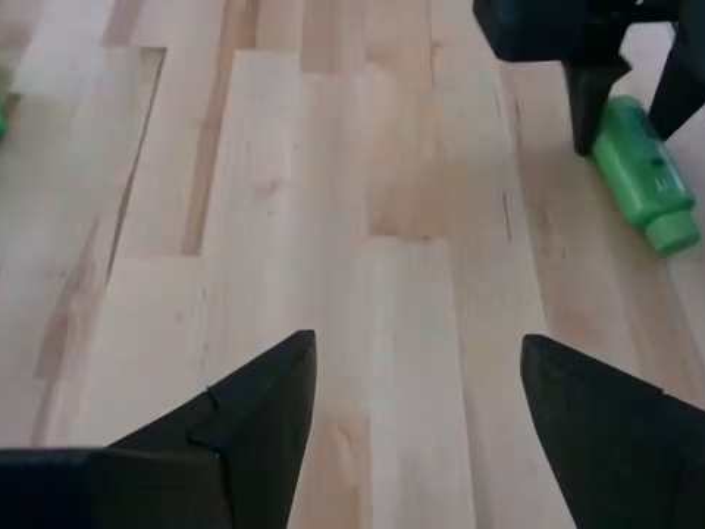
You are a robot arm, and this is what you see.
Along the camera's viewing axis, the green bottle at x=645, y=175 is 250 mm out.
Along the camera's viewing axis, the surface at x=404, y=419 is 213 mm out.
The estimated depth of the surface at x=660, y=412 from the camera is 66 mm.
